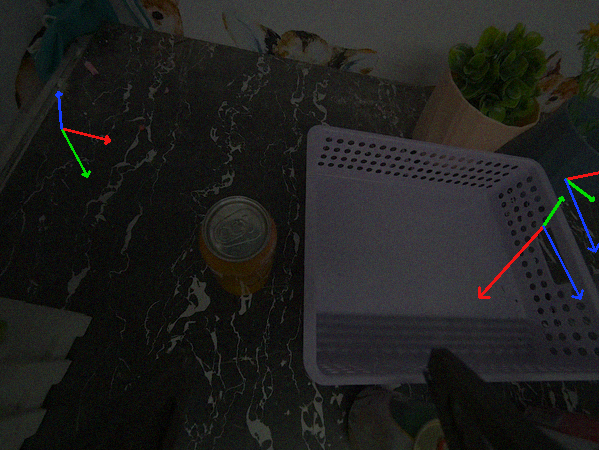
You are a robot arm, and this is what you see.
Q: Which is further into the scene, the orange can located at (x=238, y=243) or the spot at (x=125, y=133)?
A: spot at (x=125, y=133)
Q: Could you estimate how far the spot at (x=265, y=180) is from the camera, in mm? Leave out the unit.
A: 359
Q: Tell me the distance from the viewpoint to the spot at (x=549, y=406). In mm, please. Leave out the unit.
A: 297
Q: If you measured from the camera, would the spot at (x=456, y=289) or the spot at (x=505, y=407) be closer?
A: spot at (x=505, y=407)
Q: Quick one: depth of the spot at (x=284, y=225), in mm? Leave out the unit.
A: 336
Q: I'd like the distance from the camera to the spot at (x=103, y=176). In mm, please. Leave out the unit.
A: 327
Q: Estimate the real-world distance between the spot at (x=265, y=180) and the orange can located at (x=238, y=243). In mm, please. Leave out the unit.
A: 174
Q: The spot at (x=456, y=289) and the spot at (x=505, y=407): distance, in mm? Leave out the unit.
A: 322
